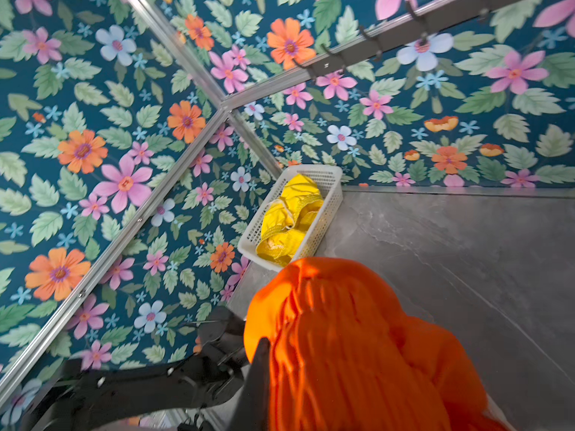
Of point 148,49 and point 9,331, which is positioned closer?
point 9,331

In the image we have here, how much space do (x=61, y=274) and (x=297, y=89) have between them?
2.414 ft

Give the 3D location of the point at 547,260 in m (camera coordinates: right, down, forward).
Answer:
(0.462, 0.074, 0.466)

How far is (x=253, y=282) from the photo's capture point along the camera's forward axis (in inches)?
33.80

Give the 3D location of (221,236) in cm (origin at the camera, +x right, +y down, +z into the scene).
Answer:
(-23.6, 6.8, 91.1)

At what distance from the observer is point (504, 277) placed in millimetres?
488

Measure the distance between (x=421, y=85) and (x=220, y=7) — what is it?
0.472 meters

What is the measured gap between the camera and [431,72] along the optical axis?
47.5 cm

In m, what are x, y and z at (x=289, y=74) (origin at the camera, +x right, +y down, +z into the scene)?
(0.006, -0.312, 0.583)

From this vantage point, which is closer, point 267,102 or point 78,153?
point 78,153

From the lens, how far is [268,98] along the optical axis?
0.729m

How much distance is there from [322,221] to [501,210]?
0.403m

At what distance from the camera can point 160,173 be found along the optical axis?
29.21 inches

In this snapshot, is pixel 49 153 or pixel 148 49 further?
pixel 148 49

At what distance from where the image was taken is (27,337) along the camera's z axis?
1.892ft

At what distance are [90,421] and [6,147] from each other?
1.817ft

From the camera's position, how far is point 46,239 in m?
0.580

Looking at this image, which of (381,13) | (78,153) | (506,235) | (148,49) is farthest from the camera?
(148,49)

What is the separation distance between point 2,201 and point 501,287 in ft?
3.351

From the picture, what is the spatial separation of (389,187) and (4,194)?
0.953 m

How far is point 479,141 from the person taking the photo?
538mm

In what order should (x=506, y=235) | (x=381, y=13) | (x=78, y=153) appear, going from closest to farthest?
(x=381, y=13) → (x=506, y=235) → (x=78, y=153)

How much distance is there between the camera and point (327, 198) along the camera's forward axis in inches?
28.39
